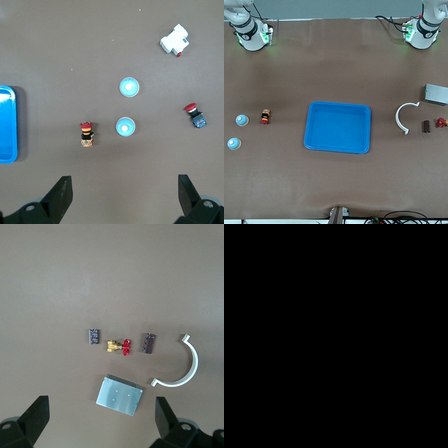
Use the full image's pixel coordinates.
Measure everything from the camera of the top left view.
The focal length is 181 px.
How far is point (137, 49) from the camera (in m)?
0.585
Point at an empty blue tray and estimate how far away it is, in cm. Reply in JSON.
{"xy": [0, 124], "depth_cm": 62.6}
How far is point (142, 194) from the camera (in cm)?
63.4
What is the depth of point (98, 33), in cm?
58.4
